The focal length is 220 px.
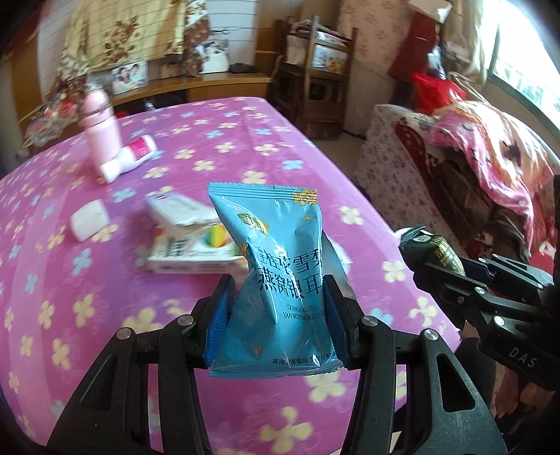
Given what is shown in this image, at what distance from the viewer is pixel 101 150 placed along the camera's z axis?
10.89 inches

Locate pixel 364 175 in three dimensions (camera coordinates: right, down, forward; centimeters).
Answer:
(44.7, -27.1, 101.7)

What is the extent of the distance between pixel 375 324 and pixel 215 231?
0.634 ft

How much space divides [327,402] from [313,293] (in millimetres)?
138

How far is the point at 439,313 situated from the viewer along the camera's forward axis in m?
0.22

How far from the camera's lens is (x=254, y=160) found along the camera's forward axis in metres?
0.38

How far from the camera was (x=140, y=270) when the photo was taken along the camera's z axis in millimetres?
214

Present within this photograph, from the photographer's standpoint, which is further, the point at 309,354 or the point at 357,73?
the point at 357,73

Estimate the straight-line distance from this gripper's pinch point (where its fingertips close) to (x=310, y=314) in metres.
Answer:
0.04

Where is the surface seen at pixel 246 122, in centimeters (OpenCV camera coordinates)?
(-8.0, -27.2, 50.1)

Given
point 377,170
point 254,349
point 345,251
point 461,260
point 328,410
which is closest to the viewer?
point 254,349

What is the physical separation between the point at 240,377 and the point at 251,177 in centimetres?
30.4

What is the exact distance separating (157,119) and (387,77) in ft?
5.21

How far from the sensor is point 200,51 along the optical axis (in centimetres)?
99.4

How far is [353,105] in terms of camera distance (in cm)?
139.5

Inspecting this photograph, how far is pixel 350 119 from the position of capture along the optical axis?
4.840 feet

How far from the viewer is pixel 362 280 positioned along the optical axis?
24.4 cm

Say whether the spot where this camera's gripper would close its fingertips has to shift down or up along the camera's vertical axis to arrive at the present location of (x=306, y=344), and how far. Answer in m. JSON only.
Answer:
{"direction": "down", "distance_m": 0.020}

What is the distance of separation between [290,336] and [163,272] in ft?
0.60

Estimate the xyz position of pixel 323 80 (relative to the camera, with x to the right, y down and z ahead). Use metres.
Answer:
(0.319, -1.021, 1.203)

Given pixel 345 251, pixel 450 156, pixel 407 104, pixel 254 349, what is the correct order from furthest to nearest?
1. pixel 407 104
2. pixel 450 156
3. pixel 345 251
4. pixel 254 349

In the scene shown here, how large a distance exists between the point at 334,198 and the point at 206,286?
0.770ft

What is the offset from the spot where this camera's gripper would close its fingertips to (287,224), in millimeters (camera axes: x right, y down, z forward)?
(6, -37, 0)

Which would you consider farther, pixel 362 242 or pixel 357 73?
pixel 357 73

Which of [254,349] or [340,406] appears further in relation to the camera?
[340,406]

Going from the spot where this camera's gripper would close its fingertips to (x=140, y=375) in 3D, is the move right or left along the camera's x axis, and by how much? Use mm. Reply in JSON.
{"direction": "left", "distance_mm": 50}

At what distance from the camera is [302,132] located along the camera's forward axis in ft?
4.55
